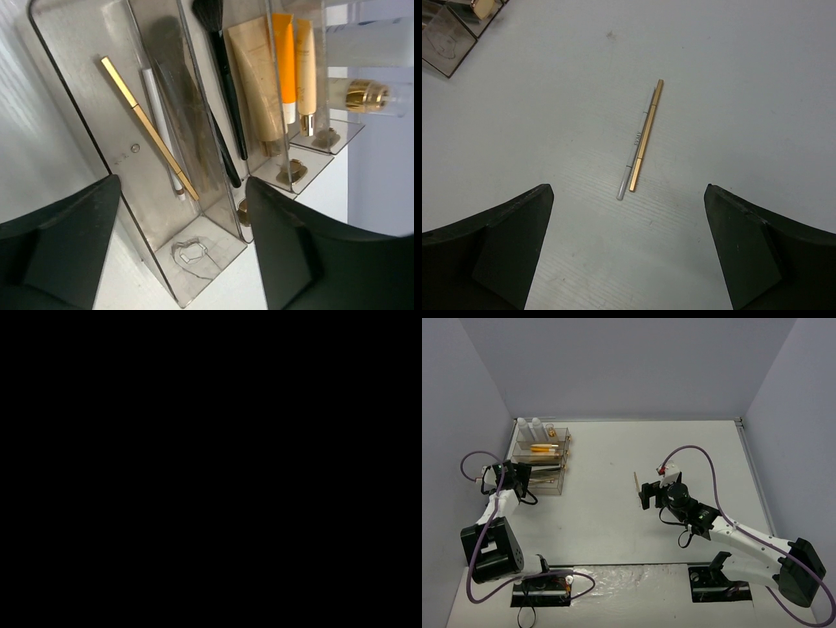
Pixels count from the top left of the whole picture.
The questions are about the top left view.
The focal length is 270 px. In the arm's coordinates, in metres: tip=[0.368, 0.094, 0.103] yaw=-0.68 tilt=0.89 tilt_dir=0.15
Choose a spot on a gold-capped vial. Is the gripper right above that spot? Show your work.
Gold-capped vial: pixel (363, 96)
Going straight down, the gripper lands at: (117, 149)
Error right in the picture: about 0.234 m
Error up in the picture: about 0.039 m
Picture right, in the arm's axes = (cos(yaw), sin(yaw)) = (cos(-0.68), sin(-0.68)) = (0.778, -0.629)
Picture up, in the arm's axes = (-sin(yaw), cos(yaw)) = (0.629, 0.778)
Move = error right * picture right + error up * picture up = 0.234 * (0.778, -0.629) + 0.039 * (0.629, 0.778) = (0.207, -0.117) m
Target = tip + move = (0.368, 0.094) + (0.207, -0.117) = (0.575, -0.023) m
Length of the move = sqrt(0.207^2 + (-0.117)^2) = 0.238 m
Lined up (within 0.02 m)? 0.238 >= 0.02, so no
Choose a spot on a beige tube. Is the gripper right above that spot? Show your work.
Beige tube: pixel (256, 78)
Going straight down, the gripper lands at: (117, 149)
Error right in the picture: about 0.134 m
Error up in the picture: about 0.055 m
Picture right, in the arm's axes = (cos(yaw), sin(yaw)) = (cos(-0.68), sin(-0.68)) = (0.778, -0.629)
Picture up, in the arm's axes = (-sin(yaw), cos(yaw)) = (0.629, 0.778)
Move = error right * picture right + error up * picture up = 0.134 * (0.778, -0.629) + 0.055 * (0.629, 0.778) = (0.139, -0.041) m
Target = tip + move = (0.368, 0.094) + (0.139, -0.041) = (0.507, 0.053) m
Length of the move = sqrt(0.139^2 + (-0.041)^2) = 0.145 m
Lined up (within 0.02 m)? 0.145 >= 0.02, so no
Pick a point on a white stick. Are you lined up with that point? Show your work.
White stick: pixel (160, 129)
Going straight down, the gripper lands at: (117, 149)
Error right in the picture: about 0.039 m
Error up in the picture: about 0.012 m
Picture right, in the arm's axes = (cos(yaw), sin(yaw)) = (cos(-0.68), sin(-0.68)) = (0.778, -0.629)
Picture up, in the arm's axes = (-sin(yaw), cos(yaw)) = (0.629, 0.778)
Move = error right * picture right + error up * picture up = 0.039 * (0.778, -0.629) + 0.012 * (0.629, 0.778) = (0.038, -0.015) m
Target = tip + move = (0.368, 0.094) + (0.038, -0.015) = (0.406, 0.079) m
Length of the move = sqrt(0.038^2 + (-0.015)^2) = 0.041 m
Lined up (within 0.02 m)? 0.041 >= 0.02, so no
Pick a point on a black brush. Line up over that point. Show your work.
Black brush: pixel (230, 99)
Going straight down, the gripper lands at: (117, 149)
Error right in the picture: about 0.116 m
Error up in the picture: about 0.035 m
Picture right, in the arm's axes = (cos(yaw), sin(yaw)) = (cos(-0.68), sin(-0.68)) = (0.778, -0.629)
Picture up, in the arm's axes = (-sin(yaw), cos(yaw)) = (0.629, 0.778)
Move = error right * picture right + error up * picture up = 0.116 * (0.778, -0.629) + 0.035 * (0.629, 0.778) = (0.112, -0.046) m
Target = tip + move = (0.368, 0.094) + (0.112, -0.046) = (0.480, 0.048) m
Length of the move = sqrt(0.112^2 + (-0.046)^2) = 0.121 m
Lined up to begin with (within 0.02 m)? 0.121 >= 0.02, so no
